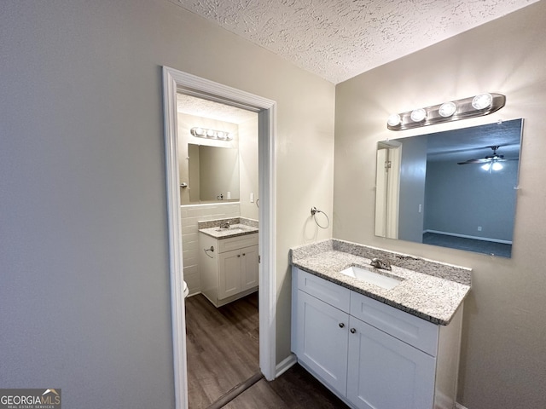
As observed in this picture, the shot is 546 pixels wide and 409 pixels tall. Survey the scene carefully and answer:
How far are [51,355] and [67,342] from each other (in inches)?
2.4

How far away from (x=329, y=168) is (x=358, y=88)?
27.4 inches

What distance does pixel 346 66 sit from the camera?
1.67 m

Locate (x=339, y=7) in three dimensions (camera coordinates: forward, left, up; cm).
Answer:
(112, -34, 102)

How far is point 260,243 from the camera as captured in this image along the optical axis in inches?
65.9

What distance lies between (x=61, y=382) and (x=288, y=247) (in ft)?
4.54

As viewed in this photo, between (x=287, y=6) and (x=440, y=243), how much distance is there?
170 cm

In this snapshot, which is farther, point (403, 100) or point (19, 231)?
point (403, 100)

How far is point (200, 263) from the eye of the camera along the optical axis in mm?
2969

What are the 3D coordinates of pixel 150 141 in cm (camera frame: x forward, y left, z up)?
(108, 61, 31)

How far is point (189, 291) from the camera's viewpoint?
292 cm

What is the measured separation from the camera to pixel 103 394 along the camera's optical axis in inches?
39.7

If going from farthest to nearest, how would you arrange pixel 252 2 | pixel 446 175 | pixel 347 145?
pixel 347 145 → pixel 446 175 → pixel 252 2

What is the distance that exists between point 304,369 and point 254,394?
0.45 meters

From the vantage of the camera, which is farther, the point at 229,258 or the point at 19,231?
the point at 229,258

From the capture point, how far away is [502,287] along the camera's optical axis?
1242mm

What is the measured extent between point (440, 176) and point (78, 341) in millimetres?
2187

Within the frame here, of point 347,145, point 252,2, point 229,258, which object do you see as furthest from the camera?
point 229,258

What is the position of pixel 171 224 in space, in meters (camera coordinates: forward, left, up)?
(1.14, 0.54, -0.11)

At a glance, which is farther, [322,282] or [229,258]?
[229,258]

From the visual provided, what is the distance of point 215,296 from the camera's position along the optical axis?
267 centimetres

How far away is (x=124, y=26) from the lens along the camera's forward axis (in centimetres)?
98

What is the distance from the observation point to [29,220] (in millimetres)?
833
